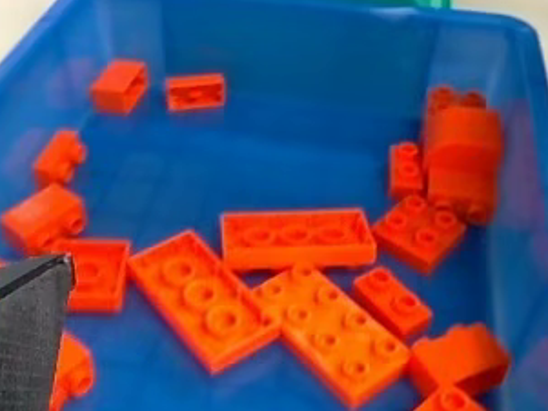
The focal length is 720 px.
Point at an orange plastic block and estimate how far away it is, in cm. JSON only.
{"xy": [199, 295], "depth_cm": 27.2}
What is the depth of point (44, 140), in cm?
33.5
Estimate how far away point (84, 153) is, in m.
0.341
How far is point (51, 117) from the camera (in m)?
0.340
